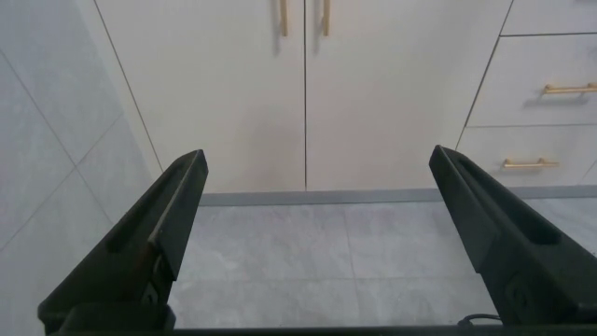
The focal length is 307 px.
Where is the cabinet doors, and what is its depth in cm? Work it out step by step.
Pixel: (373, 94)
Edge pixels: (306, 95), (473, 95)
Size in the image = 473 - 306 = 167 px
Real size ~ 39.8 cm
Depth = focal length * real size / size in the image = 307 * 39.8 / 167 = 73.2 cm
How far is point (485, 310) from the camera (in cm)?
75.6
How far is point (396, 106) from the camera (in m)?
0.738
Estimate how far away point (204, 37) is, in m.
0.628
